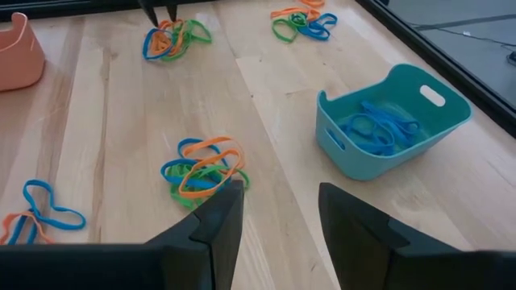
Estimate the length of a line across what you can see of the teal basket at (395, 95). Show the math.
True size ≈ 16.0 cm
Edge pixels: (322, 148), (444, 83)
Apparent size = √((444 - 322)² + (148 - 83)²) = 138 px
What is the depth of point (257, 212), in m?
0.258
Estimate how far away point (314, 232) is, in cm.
24.8
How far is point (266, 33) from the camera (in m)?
0.464
